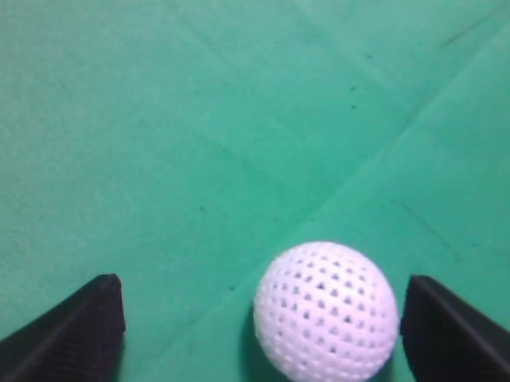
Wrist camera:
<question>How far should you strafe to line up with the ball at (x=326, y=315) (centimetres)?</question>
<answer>Right: 1.5 cm</answer>
